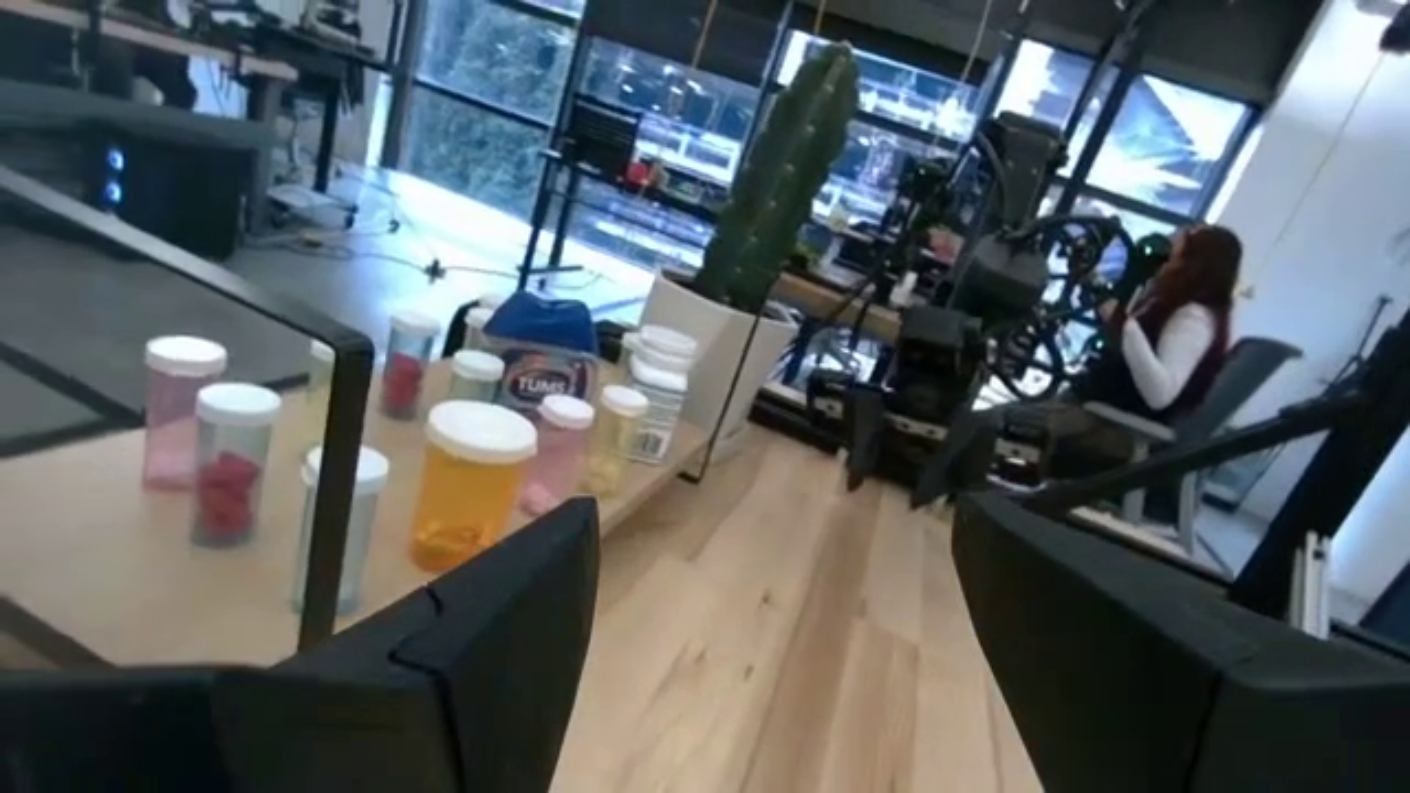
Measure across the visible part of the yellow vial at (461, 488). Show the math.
Actual size ≈ 3.9 cm
Edges: (421, 482), (514, 496)
Size in pixels = √((514 - 421)² + (496 - 482)²) = 94 px
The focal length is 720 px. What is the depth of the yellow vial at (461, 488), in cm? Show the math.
Distance = focal length × actual size / size in pixels = 720 × 3.9 / 94 = 29.9 cm
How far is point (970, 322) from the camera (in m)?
0.50
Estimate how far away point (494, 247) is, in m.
4.70
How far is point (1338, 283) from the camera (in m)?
3.81
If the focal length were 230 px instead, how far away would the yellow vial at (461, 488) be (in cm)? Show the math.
Distance = focal length × actual size / size in pixels = 230 × 3.9 / 94 = 9.5 cm
